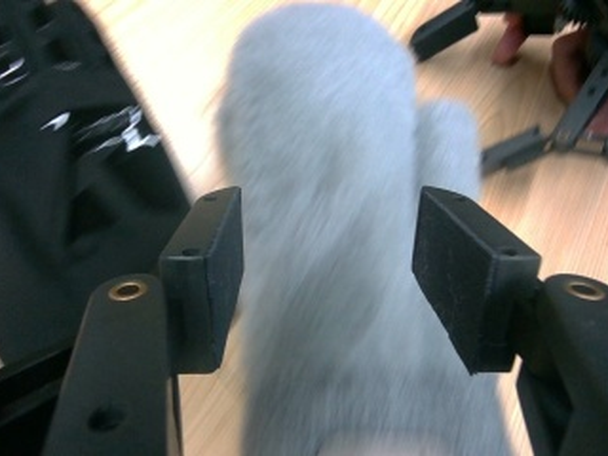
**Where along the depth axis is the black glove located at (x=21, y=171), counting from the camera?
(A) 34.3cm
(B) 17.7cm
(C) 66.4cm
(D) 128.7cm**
(B)

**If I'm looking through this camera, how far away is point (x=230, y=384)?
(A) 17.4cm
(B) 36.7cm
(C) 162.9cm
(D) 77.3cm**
(A)

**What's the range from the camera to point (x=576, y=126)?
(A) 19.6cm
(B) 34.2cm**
(A)

